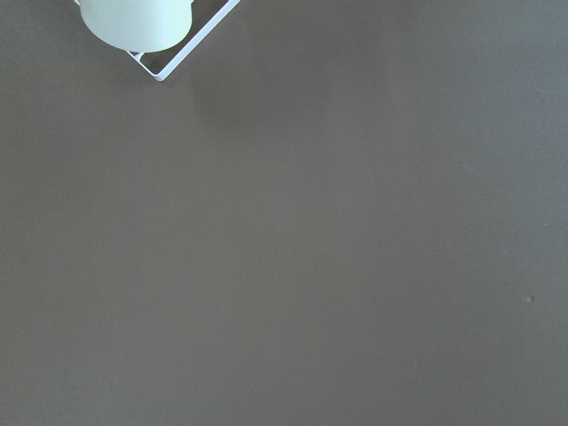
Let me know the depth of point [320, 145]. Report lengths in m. 0.387
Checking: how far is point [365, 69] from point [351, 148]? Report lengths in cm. 7.6
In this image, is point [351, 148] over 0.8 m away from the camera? No.
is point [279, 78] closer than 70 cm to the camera Yes.
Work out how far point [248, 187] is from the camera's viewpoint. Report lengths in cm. 38.6
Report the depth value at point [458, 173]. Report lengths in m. 0.389
